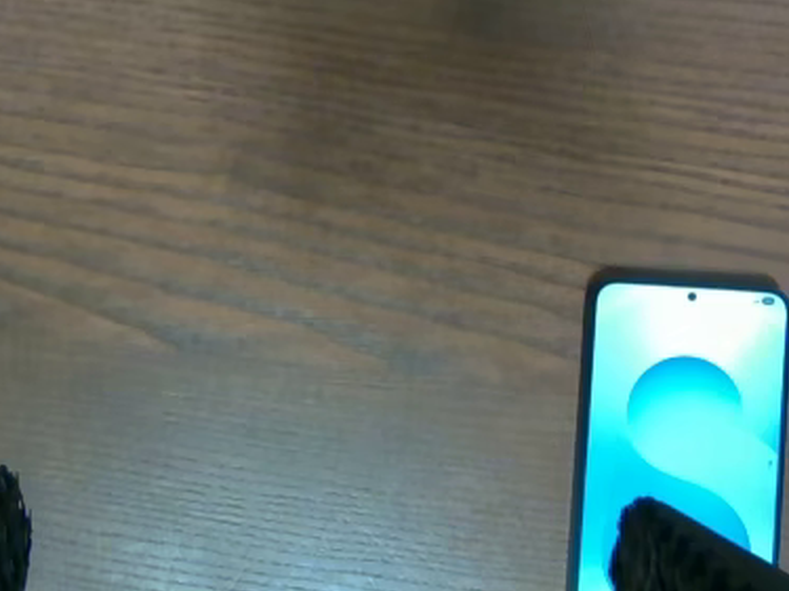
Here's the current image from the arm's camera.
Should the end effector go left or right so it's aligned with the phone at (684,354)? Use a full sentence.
Relative to the gripper, the phone at (684,354) is on the right.
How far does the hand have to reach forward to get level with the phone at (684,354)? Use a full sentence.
The approach depth from the fingertips to the phone at (684,354) is about 152 millimetres.
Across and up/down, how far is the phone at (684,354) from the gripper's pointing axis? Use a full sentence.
To center the phone at (684,354) on the tool axis, the gripper moves 139 millimetres right and 60 millimetres down.
